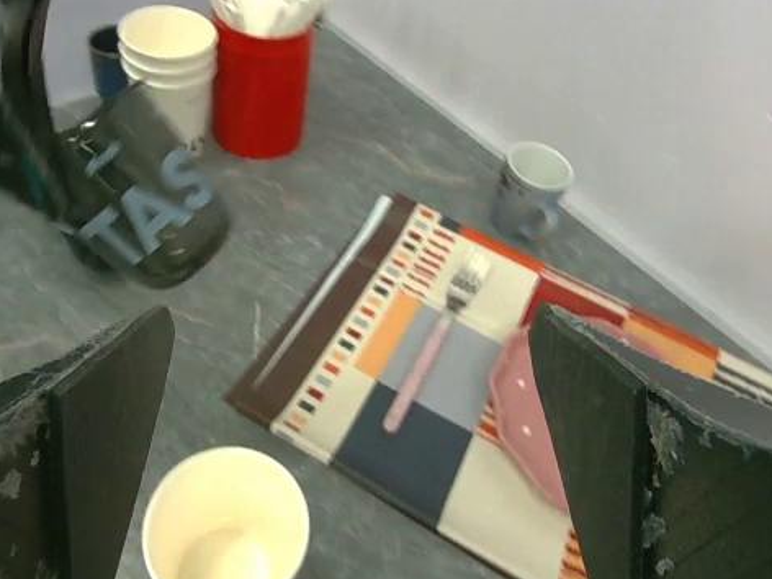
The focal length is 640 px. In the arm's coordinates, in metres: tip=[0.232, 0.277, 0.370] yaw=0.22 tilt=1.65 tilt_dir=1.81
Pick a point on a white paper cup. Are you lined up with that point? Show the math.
White paper cup: pixel (224, 519)
Where the gripper would land if it went straight down: below the picture
Offset right in the picture: about -0.034 m
Offset up in the picture: about 0.074 m
Picture right, in the arm's axes = (cos(yaw), sin(yaw)) = (cos(0.22), sin(0.22)) = (0.976, 0.218)
Picture up, in the arm's axes = (-sin(yaw), cos(yaw)) = (-0.218, 0.976)
Move = offset right * picture right + offset up * picture up = -0.034 * (0.976, 0.218) + 0.074 * (-0.218, 0.976) = (-0.049, 0.065) m
Target = tip + move = (0.232, 0.277) + (-0.049, 0.065) = (0.183, 0.342) m
Length of the move = sqrt((-0.049)^2 + 0.065^2) = 0.081 m
Lined up (within 0.02 m)? 0.081 >= 0.02, so no
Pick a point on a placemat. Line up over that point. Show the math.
Placemat: pixel (323, 396)
Where the gripper would land if it went straight down: below the picture
Offset right in the picture: about 0.031 m
Offset up in the picture: about 0.187 m
Picture right, in the arm's axes = (cos(yaw), sin(yaw)) = (cos(0.22), sin(0.22)) = (0.976, 0.218)
Picture up, in the arm's axes = (-sin(yaw), cos(yaw)) = (-0.218, 0.976)
Move = offset right * picture right + offset up * picture up = 0.031 * (0.976, 0.218) + 0.187 * (-0.218, 0.976) = (-0.011, 0.189) m
Target = tip + move = (0.232, 0.277) + (-0.011, 0.189) = (0.221, 0.466) m
Length of the move = sqrt((-0.011)^2 + 0.189^2) = 0.189 m
Lined up already (within 0.02 m)? 0.189 >= 0.02, so no
